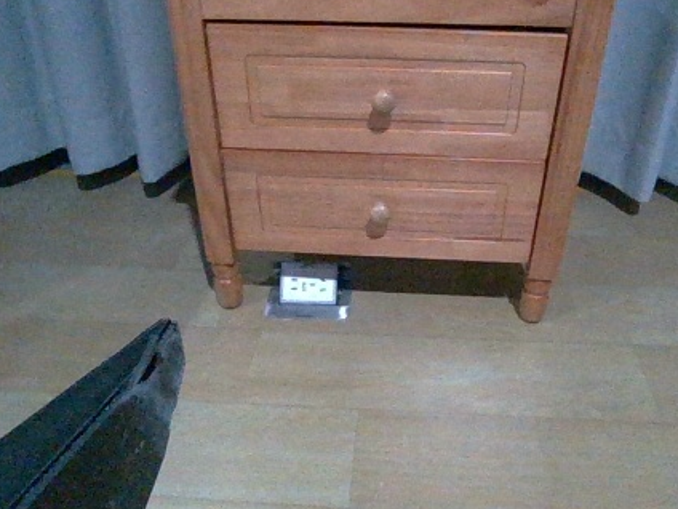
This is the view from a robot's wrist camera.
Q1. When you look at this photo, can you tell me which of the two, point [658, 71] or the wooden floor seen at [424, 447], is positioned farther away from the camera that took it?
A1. point [658, 71]

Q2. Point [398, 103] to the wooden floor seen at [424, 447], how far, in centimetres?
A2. 37.1

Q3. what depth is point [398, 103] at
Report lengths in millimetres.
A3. 646

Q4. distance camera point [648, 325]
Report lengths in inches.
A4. 33.2

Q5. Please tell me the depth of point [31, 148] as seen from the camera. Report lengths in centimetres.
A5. 107.6

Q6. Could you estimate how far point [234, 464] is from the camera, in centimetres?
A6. 69.8

